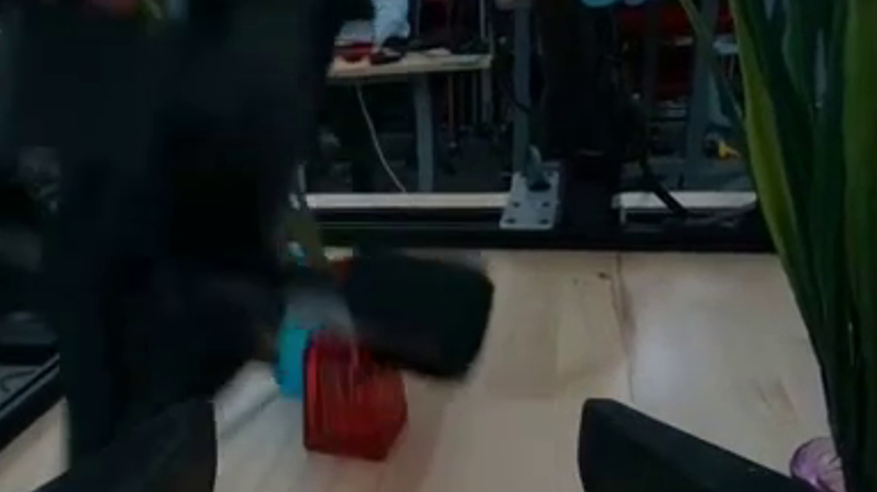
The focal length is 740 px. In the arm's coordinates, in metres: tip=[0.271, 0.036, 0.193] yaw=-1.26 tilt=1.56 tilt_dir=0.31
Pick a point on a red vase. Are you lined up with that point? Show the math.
Red vase: at (351, 399)
Where the gripper would land, going straight down: below the picture
Error right in the picture ≈ -0.013 m
Error up in the picture ≈ 0.284 m
Picture right, in the arm's axes = (cos(yaw), sin(yaw)) = (cos(-1.26), sin(-1.26)) = (0.306, -0.952)
Picture up, in the arm's axes = (-sin(yaw), cos(yaw)) = (0.952, 0.306)
Move = error right × picture right + error up × picture up = -0.013 × (0.306, -0.952) + 0.284 × (0.952, 0.306) = (0.266, 0.099) m
Target = tip + move = (0.271, 0.036) + (0.266, 0.099) = (0.537, 0.135) m
Length of the move = √(0.266² + 0.099²) = 0.284 m
Lined up (within 0.02 m)? 0.284 ≥ 0.02, so no
